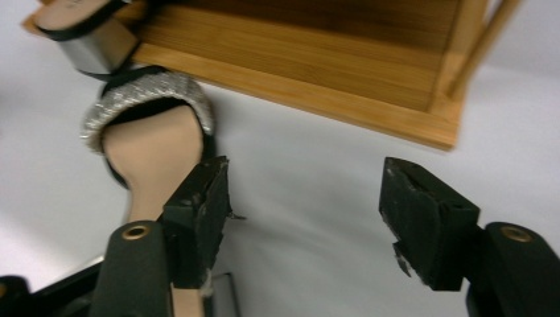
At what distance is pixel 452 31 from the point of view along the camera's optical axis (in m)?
0.23

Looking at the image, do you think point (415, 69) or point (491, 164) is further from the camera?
point (415, 69)

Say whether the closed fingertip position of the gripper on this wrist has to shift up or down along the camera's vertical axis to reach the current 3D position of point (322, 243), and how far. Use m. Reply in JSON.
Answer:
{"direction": "down", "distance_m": 0.047}

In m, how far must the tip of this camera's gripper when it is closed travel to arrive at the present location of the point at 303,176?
0.09

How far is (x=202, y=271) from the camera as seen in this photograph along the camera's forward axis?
0.07 meters

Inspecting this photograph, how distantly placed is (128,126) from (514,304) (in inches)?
9.49

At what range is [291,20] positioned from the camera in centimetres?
26.7

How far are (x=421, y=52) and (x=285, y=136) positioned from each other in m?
0.13

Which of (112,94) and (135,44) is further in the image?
(135,44)

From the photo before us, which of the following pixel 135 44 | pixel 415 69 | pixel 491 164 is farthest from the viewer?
pixel 135 44

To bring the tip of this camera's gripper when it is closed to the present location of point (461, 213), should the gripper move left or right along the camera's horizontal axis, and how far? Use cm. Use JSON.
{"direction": "right", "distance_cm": 3.4}

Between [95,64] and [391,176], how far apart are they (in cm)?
26.7

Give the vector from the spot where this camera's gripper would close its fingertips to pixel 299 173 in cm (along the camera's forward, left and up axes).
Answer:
(9.1, -0.5, -0.4)

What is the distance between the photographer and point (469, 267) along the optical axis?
7.0cm

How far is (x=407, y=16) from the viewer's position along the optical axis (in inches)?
9.67

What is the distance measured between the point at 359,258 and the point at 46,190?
248 mm

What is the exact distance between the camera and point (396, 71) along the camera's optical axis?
0.22m

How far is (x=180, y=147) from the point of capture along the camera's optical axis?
206 mm

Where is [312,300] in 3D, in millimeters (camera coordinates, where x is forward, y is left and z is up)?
(167, -19, -83)

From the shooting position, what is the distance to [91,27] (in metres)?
0.23

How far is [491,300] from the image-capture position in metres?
0.06

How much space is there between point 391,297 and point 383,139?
103 millimetres

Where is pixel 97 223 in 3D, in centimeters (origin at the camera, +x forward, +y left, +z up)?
(21.2, 13.6, -4.9)

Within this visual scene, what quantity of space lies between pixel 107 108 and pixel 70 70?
0.480ft

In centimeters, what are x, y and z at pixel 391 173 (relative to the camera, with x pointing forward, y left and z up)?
(9.5, -3.7, -0.5)

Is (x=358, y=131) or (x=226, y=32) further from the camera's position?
(x=226, y=32)

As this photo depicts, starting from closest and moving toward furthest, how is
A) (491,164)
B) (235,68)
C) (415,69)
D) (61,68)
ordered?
(491,164)
(415,69)
(235,68)
(61,68)
